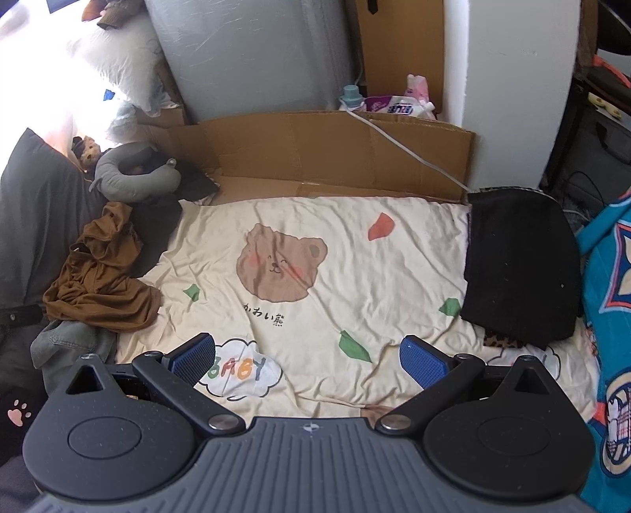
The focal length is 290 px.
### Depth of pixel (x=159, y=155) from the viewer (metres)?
About 0.858 m

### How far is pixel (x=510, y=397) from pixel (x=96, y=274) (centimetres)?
About 84.7 cm

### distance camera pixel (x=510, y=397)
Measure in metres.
About 0.058 m

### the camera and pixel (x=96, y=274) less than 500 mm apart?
No

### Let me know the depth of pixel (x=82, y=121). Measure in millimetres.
About 657 mm

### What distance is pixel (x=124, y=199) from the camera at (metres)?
About 0.692 m

